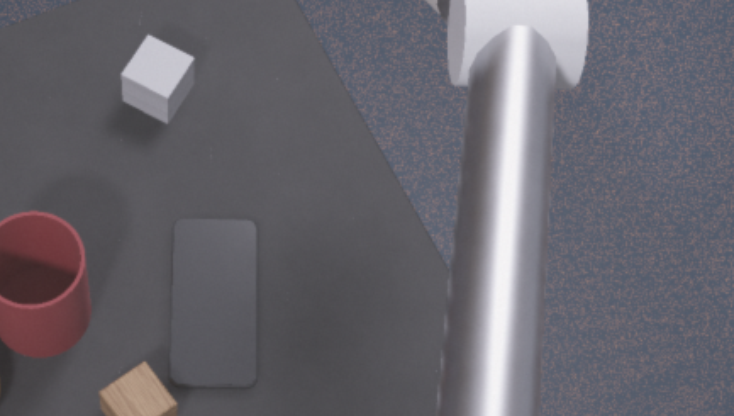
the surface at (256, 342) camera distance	132 centimetres.
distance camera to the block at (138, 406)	124 centimetres.
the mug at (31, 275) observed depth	132 centimetres.
